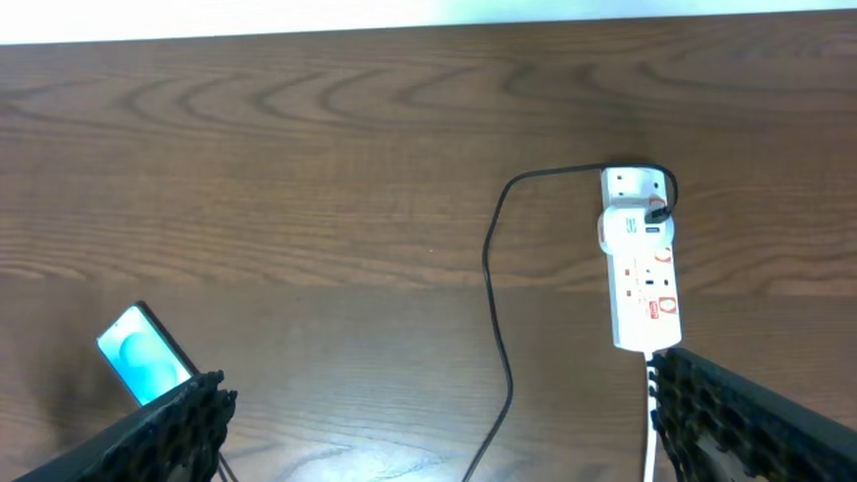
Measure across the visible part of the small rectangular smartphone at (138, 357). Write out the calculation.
Real span ≈ 7.6 cm
Endpoints: (118, 373), (169, 335)
Span in pixels = √((169 − 118)² + (373 − 335)²) = 64 px
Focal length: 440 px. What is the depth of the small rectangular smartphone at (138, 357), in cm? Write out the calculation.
Distance = focal length × real span ÷ span in pixels = 440 × 7.6 ÷ 64 = 52.2 cm
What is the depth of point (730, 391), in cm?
7.0
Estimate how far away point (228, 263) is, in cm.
54.0
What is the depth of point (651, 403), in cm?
8.7
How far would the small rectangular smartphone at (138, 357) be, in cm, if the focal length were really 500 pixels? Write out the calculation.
Distance = focal length × real span ÷ span in pixels = 500 × 7.6 ÷ 64 = 59.4 cm
